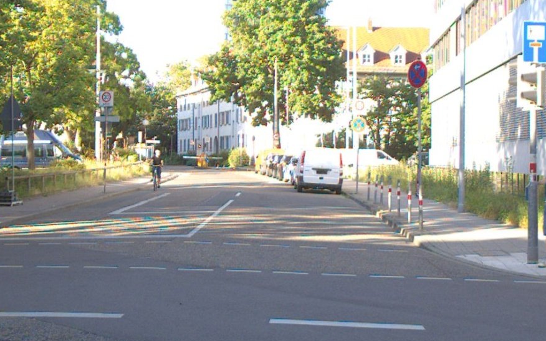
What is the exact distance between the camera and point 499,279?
543 inches

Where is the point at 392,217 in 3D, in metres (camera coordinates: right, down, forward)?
(3.06, 1.15, 26.03)

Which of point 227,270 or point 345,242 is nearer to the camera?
point 227,270

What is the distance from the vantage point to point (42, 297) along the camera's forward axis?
11049mm

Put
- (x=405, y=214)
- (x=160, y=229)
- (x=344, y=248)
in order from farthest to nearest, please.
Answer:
1. (x=405, y=214)
2. (x=160, y=229)
3. (x=344, y=248)

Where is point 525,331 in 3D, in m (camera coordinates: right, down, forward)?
(2.33, 1.42, 9.44)

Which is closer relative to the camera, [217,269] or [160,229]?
[217,269]

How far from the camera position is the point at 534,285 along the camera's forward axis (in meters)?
13.1

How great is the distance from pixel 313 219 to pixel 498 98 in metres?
20.3

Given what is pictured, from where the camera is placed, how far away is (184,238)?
1882 cm

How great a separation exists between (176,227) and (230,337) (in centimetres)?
1323

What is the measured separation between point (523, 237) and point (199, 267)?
7.62 metres

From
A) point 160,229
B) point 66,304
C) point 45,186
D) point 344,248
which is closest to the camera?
point 66,304

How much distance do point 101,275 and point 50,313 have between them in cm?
336

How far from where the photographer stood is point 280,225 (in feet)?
76.3

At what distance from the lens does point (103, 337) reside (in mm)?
8608

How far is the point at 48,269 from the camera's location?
1391 cm

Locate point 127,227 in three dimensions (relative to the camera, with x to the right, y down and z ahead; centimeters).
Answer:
(-325, 120, 2237)

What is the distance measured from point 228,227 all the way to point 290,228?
1.36 metres

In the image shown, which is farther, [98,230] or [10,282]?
[98,230]

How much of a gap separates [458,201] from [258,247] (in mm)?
13761

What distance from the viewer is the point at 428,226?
22.3m

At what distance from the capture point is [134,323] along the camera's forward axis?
9341mm
